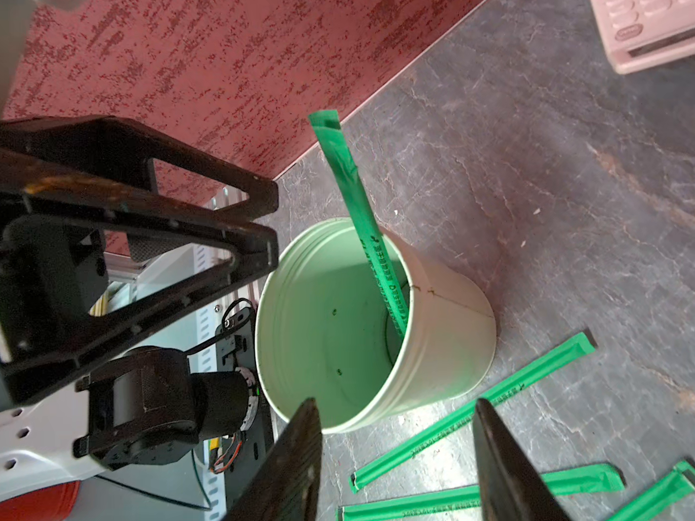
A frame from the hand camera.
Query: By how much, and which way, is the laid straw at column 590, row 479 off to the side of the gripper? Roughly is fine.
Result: Compared with the fingertips, the laid straw at column 590, row 479 sits off to the side by 13 centimeters right.
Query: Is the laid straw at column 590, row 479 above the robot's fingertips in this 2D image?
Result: No.
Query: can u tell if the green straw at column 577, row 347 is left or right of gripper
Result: To center on the green straw at column 577, row 347, the arm must translate right.
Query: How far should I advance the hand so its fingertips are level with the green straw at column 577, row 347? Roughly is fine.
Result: Measured along the approach axis, the fingertips are short of the green straw at column 577, row 347 by 12 centimeters.
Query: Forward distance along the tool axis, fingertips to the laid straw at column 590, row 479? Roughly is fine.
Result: Ignoring sideways offset, the laid straw at column 590, row 479 is ahead of the fingertips along the tool axis by 7 centimeters.
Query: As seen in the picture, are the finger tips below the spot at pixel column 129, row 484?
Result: No.
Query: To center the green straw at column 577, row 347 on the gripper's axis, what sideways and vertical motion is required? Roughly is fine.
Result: The sideways and vertical offset from the gripper's axis to the green straw at column 577, row 347 is 13 centimeters right and 9 centimeters down.
